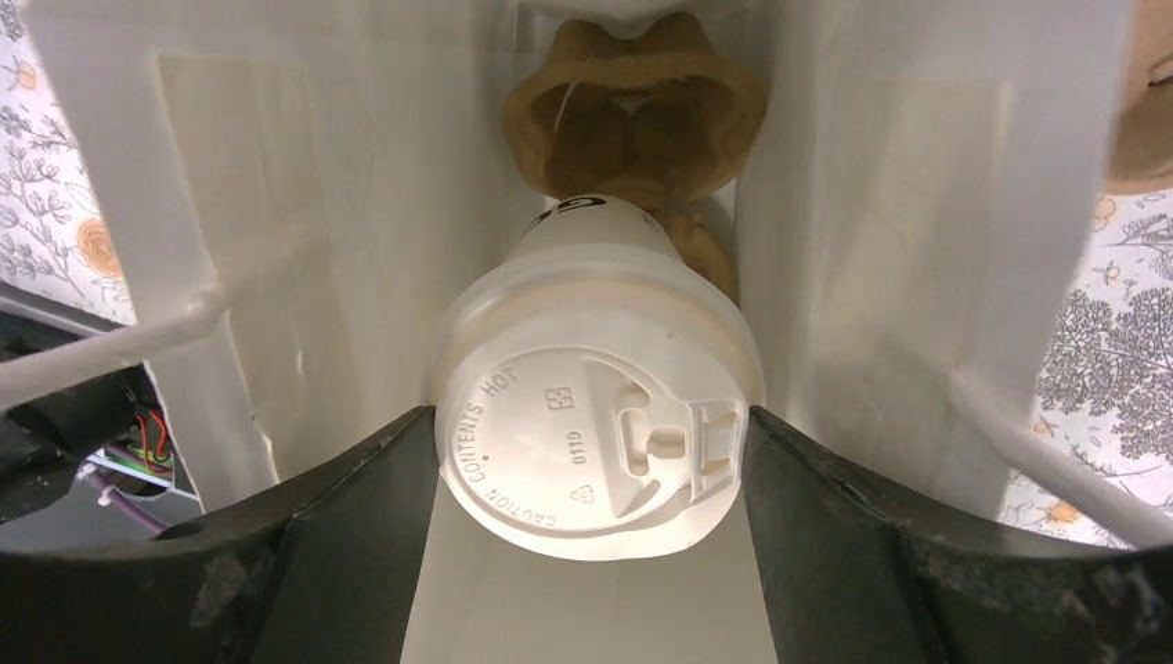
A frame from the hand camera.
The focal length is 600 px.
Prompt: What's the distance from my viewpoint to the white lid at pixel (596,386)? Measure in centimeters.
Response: 12.5

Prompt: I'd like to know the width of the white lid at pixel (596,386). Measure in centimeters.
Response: 7.0

